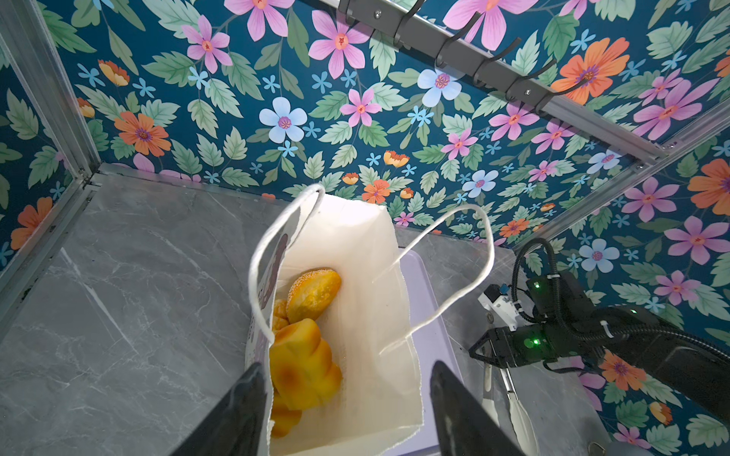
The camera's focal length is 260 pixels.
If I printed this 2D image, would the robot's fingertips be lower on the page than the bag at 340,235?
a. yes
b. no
a. yes
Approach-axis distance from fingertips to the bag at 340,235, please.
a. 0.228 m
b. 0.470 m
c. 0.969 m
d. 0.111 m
a. 0.228 m
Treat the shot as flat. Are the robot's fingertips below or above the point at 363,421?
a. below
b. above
b. above
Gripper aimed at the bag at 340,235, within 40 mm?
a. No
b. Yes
a. No
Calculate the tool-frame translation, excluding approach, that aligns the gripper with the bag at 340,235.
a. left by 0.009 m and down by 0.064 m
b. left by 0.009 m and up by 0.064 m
a. left by 0.009 m and down by 0.064 m
